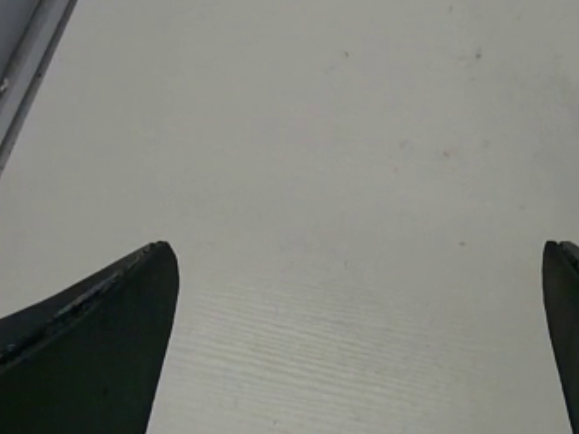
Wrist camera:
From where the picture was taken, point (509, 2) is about 49 centimeters away.
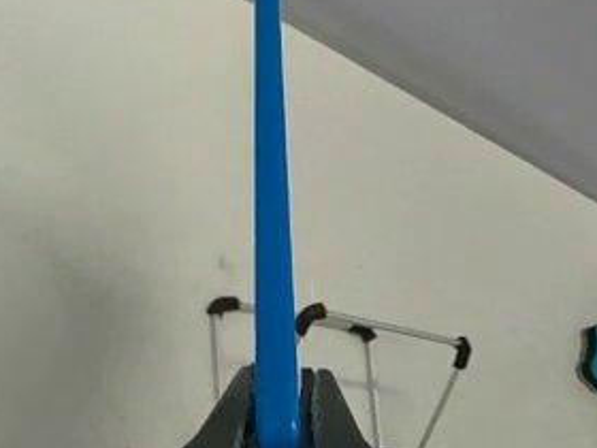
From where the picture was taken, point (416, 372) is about 71 centimeters away.
